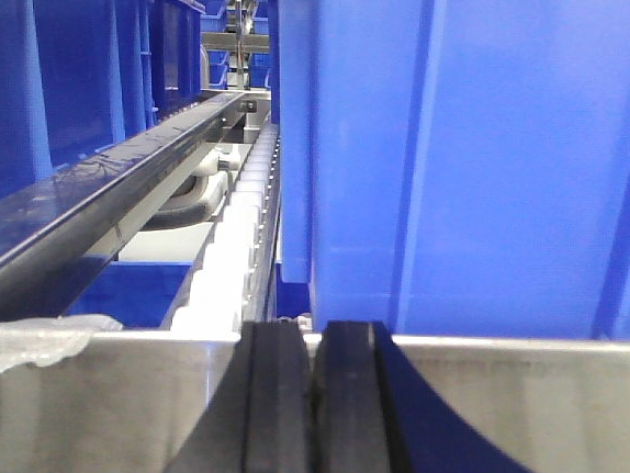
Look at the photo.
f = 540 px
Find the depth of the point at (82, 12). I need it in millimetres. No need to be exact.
Around 376 mm.
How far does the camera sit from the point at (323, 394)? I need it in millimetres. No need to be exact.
Around 91 mm.
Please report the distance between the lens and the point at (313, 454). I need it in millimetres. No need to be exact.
Around 78 mm.
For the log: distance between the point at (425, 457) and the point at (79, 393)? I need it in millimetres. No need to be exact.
Around 161 mm.
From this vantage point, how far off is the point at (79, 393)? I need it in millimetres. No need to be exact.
Around 196 mm.
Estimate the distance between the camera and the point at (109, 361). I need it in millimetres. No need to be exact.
Around 195 mm.
